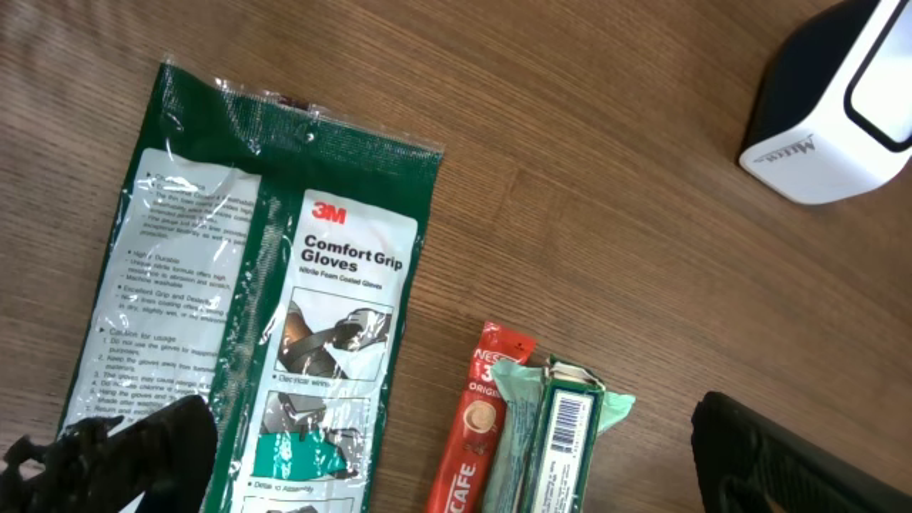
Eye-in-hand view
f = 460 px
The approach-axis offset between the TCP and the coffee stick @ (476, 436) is 112 millimetres.
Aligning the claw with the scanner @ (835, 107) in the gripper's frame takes 235 millimetres right and 31 millimetres up.
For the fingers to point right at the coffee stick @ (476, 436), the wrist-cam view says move down.
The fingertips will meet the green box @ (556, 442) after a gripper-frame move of 45 millimetres right, 90 millimetres down and 76 millimetres forward.
